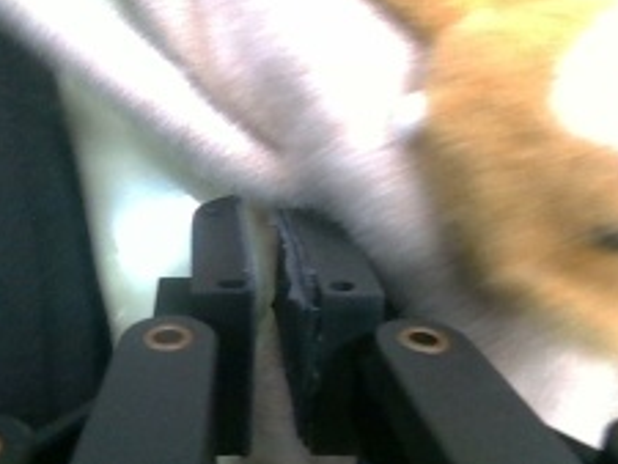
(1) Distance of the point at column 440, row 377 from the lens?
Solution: ~0.070 metres
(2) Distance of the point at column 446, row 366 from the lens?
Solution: ~0.073 metres
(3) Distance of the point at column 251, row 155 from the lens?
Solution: ~0.101 metres
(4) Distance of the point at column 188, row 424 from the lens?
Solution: ~0.058 metres
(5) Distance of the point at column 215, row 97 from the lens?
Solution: ~0.100 metres
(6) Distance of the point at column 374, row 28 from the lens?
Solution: ~0.112 metres
